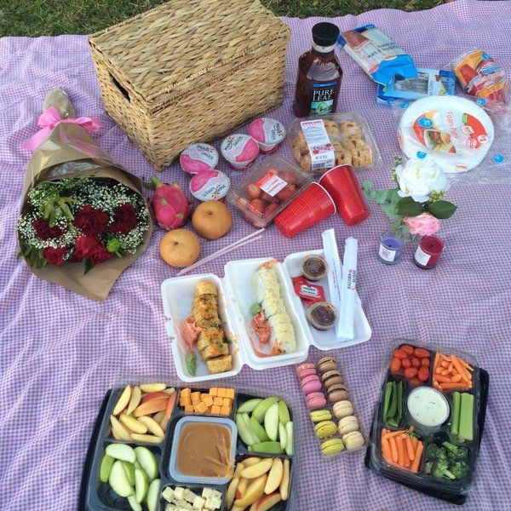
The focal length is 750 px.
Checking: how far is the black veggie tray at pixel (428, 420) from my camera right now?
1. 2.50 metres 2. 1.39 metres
2

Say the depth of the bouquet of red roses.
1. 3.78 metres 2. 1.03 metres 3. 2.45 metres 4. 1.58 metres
4

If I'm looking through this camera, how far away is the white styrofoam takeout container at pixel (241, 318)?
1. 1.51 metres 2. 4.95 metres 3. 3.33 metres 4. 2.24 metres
1

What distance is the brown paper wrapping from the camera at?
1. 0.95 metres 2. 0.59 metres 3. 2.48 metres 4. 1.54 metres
4

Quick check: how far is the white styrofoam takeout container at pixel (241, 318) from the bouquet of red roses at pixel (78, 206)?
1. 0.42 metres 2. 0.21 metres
1

